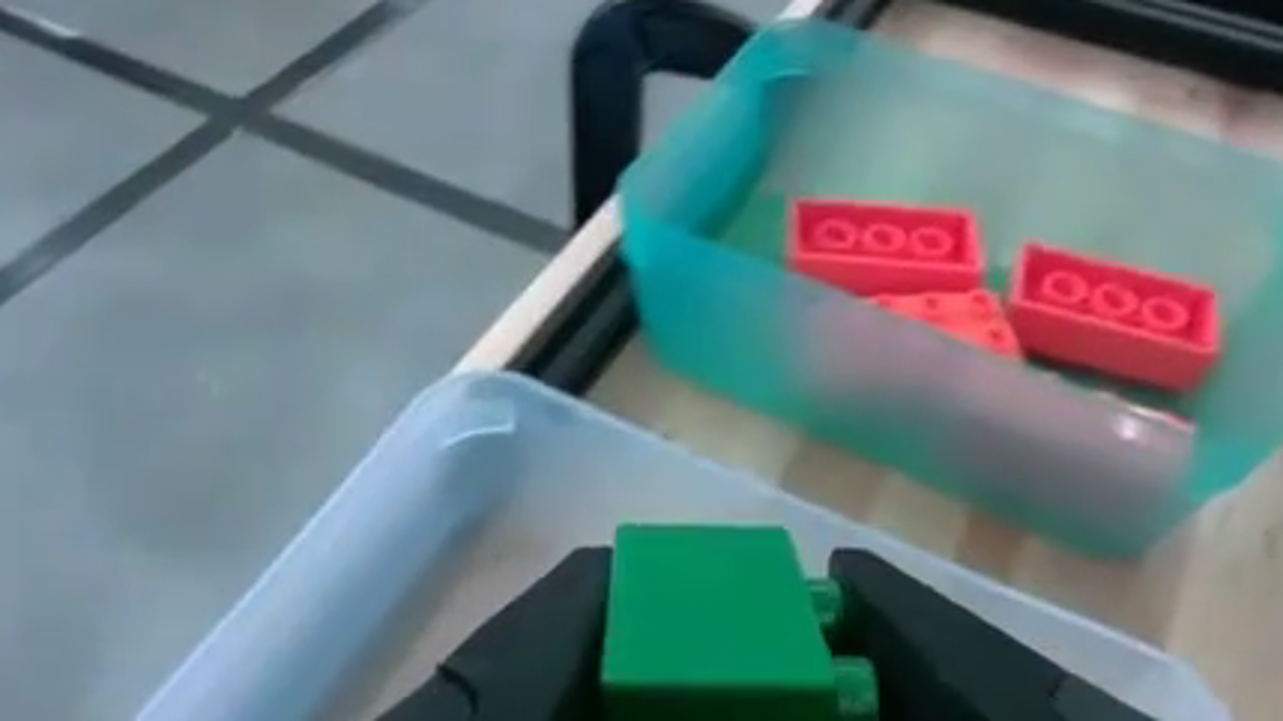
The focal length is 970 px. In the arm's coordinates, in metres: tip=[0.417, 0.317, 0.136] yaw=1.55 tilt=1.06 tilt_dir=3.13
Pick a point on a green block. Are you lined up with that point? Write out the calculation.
Green block: at (716, 698)
Going straight down, the gripper lands at: (736, 600)
Error right in the picture ≈ -0.005 m
Error up in the picture ≈ -0.022 m
Picture right, in the arm's axes = (cos(yaw), sin(yaw)) = (cos(1.55), sin(1.55)) = (0.021, 1.000)
Picture up, in the arm's axes = (-sin(yaw), cos(yaw)) = (-1.000, 0.021)
Move = error right × picture right + error up × picture up = -0.005 × (0.021, 1.000) + (-0.022) × (-1.000, 0.021) = (0.022, -0.005) m
Target = tip + move = (0.417, 0.317) + (0.022, -0.005) = (0.439, 0.312) m
Length of the move = √(0.022² + (-0.005)²) = 0.023 m
Lined up (within 0.02 m)? 0.023 ≥ 0.02, so no
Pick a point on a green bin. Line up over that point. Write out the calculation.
Green bin: at (716, 207)
Going straight down, the gripper lands at: (736, 600)
Error right in the picture ≈ 0.011 m (measured parallel to the ground, though from here the point appears left of the landing spot)
Error up in the picture ≈ 0.227 m
Picture right, in the arm's axes = (cos(yaw), sin(yaw)) = (cos(1.55), sin(1.55)) = (0.021, 1.000)
Picture up, in the arm's axes = (-sin(yaw), cos(yaw)) = (-1.000, 0.021)
Move = error right × picture right + error up × picture up = 0.011 × (0.021, 1.000) + 0.227 × (-1.000, 0.021) = (-0.227, 0.016) m
Target = tip + move = (0.417, 0.317) + (-0.227, 0.016) = (0.190, 0.333) m
Length of the move = √((-0.227)² + 0.016²) = 0.228 m
Lined up before moving (within 0.02 m)? 0.228 ≥ 0.02, so no
